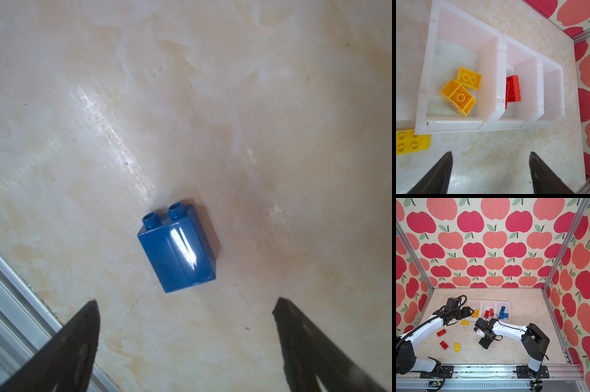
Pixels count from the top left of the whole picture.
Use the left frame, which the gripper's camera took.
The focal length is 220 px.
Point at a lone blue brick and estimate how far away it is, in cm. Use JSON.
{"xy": [178, 249], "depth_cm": 11.8}
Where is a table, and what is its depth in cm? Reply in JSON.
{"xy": [312, 136], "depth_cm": 10.7}
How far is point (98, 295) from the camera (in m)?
0.156
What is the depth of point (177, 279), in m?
0.124
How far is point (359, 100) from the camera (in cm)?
10.0
